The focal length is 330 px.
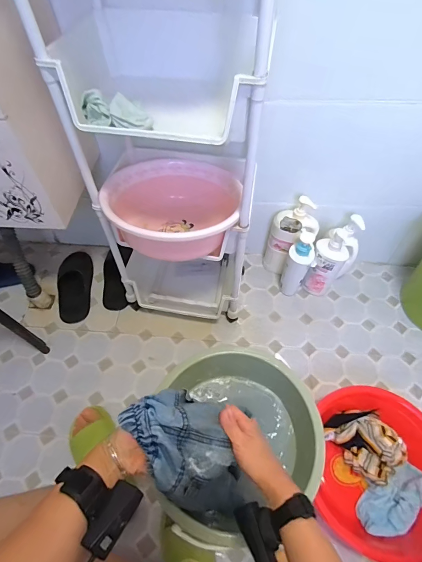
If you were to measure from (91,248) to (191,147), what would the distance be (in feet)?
1.67

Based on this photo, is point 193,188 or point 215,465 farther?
point 193,188

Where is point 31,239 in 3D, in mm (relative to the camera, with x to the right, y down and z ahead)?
(-627, -147, 1141)

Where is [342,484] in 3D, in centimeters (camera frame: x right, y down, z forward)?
(31.6, 48.7, 78.0)

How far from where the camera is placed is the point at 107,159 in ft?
2.88

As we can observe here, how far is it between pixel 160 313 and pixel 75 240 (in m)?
0.44

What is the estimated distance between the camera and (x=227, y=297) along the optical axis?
91.1cm

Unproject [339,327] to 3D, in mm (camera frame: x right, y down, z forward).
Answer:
(396, 145, 1006)

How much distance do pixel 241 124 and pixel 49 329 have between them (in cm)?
82.4

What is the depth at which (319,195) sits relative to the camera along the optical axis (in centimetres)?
105.7

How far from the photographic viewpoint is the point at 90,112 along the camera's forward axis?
1.811 ft

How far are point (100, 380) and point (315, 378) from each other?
604 millimetres

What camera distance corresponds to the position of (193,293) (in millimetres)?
1082

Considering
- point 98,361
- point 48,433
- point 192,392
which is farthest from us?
point 98,361

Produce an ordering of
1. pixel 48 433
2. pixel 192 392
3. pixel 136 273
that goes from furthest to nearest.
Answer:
1. pixel 136 273
2. pixel 48 433
3. pixel 192 392

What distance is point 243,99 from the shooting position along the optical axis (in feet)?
1.53

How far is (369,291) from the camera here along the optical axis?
1087 millimetres

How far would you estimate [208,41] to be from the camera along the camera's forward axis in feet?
2.08

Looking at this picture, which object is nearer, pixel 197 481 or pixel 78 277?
pixel 197 481

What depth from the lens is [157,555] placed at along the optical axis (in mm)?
707

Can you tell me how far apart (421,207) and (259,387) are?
69.4cm

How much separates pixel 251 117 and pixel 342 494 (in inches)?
33.08

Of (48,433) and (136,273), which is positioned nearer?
(48,433)
